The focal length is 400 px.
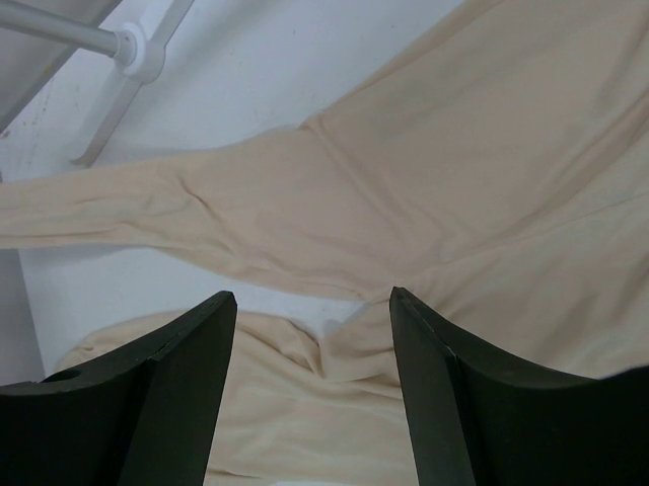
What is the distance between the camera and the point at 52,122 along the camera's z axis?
58.7 centimetres

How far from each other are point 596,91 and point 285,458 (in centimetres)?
39.9

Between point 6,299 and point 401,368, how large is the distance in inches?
33.83

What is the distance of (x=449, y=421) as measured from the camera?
3.08 inches

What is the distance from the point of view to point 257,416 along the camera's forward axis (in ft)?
1.35

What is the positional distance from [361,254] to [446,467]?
9.87 inches

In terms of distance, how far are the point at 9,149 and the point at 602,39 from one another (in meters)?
0.83

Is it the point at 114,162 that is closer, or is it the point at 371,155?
the point at 371,155

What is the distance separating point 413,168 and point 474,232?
6.5 centimetres

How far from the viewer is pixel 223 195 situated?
0.41 meters

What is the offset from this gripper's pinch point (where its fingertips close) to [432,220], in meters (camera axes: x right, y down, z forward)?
(0.083, -0.038, 0.146)

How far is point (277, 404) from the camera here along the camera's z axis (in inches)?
15.55

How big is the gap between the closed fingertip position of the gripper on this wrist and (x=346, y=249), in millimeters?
190

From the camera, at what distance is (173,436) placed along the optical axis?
3.54 inches

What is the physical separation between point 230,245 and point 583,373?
1.032 feet

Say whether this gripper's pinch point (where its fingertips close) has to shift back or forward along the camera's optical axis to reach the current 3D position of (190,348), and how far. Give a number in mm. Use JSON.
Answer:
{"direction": "back", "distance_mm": 49}

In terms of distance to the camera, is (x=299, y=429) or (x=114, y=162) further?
(x=114, y=162)

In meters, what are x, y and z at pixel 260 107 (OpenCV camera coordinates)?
(-0.062, -0.129, 0.373)

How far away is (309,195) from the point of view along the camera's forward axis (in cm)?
35.1

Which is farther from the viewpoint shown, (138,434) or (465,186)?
(465,186)

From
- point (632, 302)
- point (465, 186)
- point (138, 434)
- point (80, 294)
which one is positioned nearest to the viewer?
point (138, 434)

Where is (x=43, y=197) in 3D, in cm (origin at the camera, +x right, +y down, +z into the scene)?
(-35.6, -6.0, 49.8)

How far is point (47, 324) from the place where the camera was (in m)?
0.66

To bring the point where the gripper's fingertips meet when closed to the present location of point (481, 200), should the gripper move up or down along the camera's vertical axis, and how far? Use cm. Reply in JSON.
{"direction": "up", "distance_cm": 5.0}

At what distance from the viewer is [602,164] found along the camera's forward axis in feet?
0.78

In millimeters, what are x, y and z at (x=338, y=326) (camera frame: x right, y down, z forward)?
(10, 70, 349)

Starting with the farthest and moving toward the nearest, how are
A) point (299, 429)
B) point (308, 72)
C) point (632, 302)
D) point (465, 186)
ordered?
point (299, 429) → point (308, 72) → point (465, 186) → point (632, 302)
